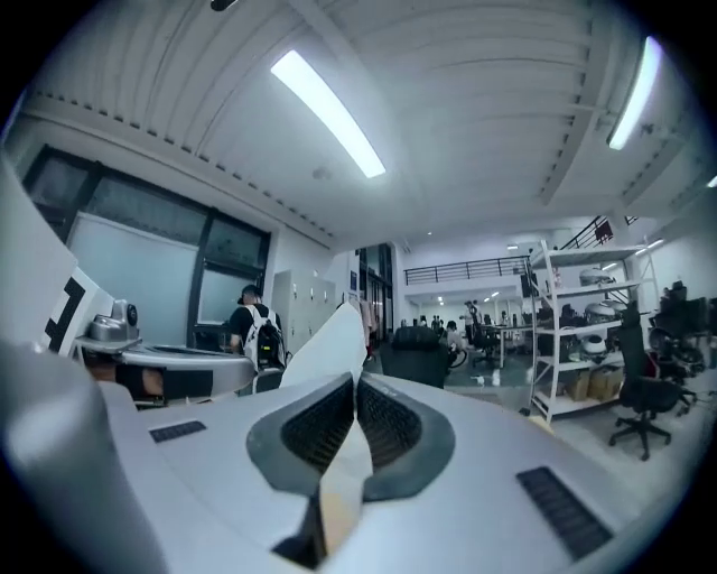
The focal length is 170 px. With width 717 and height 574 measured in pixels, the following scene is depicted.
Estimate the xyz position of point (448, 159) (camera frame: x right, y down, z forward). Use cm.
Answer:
(95.6, -136.7, 139.9)

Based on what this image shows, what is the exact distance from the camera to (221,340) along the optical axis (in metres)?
1.692

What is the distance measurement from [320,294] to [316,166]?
1612 millimetres

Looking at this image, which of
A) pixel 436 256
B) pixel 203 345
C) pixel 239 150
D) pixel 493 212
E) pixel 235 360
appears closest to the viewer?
pixel 235 360

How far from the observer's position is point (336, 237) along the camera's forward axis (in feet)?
10.547

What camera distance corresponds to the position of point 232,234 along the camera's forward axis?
199.9 centimetres

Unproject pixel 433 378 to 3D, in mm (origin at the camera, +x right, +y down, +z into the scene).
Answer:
(526, 618, 1050)

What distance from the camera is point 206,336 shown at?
5.173ft

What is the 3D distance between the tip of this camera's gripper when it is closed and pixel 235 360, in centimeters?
10.5

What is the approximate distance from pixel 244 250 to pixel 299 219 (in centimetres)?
97.0

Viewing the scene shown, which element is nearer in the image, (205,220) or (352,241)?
(205,220)

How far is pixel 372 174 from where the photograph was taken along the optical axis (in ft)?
4.431

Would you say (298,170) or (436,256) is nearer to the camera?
(298,170)

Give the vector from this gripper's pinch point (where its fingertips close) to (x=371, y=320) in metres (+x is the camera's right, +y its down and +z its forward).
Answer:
(0.303, 0.596, 3.490)

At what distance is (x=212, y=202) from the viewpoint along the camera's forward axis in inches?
61.99

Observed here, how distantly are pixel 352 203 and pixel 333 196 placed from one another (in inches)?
11.44

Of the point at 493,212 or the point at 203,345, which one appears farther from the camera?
the point at 493,212

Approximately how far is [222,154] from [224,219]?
881mm

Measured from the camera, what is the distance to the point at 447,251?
443.2 centimetres

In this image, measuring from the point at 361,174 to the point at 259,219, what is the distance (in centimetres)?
147.8

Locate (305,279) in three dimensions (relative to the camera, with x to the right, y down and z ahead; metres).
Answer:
(-0.673, -0.131, 2.126)

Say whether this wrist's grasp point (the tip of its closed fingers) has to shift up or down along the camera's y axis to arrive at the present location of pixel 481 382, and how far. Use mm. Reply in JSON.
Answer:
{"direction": "down", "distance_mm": 1223}

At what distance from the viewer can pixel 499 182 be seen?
4.989ft

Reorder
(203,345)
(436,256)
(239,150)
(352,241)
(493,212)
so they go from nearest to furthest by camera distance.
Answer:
(239,150), (203,345), (493,212), (352,241), (436,256)

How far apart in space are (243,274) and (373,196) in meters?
2.068

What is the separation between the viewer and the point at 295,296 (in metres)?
1.965

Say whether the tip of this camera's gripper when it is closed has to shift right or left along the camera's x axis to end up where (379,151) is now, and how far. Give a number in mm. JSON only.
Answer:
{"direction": "right", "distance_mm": 222}
